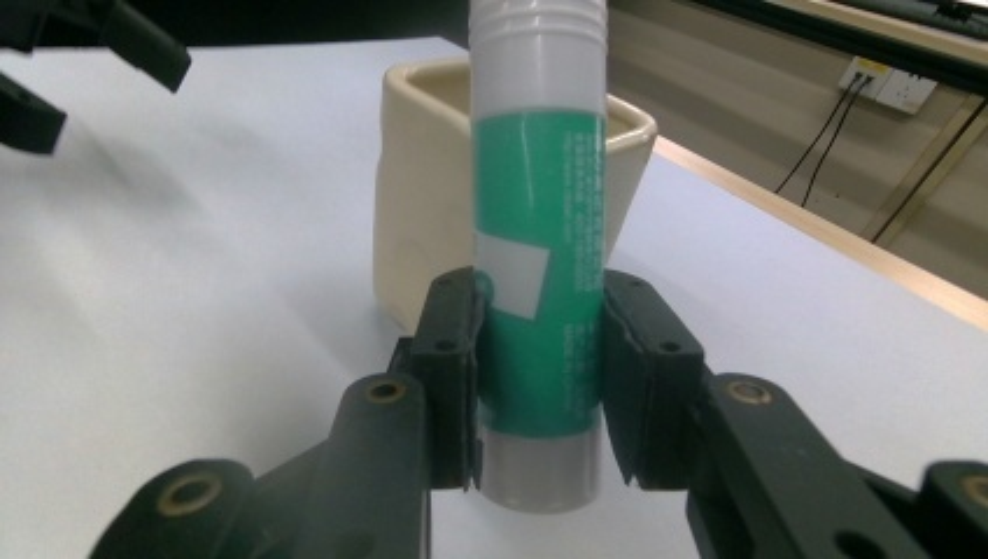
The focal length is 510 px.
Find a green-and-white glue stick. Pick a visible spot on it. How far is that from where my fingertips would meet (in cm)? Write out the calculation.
Where the fingertips would meet: pixel (533, 308), depth ≈ 11.2 cm
Green-and-white glue stick: pixel (539, 269), depth ≈ 8.8 cm
Ahead = object depth − fingertip depth = 8.8 − 11.2 = -2.4 cm
Right of the fingertips ≈ -0.1 cm
Down from the fingertips ≈ -0.8 cm
Distance = √(ahead² + right² + down²) = √((-2.4)² + (-0.1)² + (-0.8)²) = 2.5 cm
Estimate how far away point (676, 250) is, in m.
0.32
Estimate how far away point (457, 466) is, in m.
0.07
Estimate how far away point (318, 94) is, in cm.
41.2
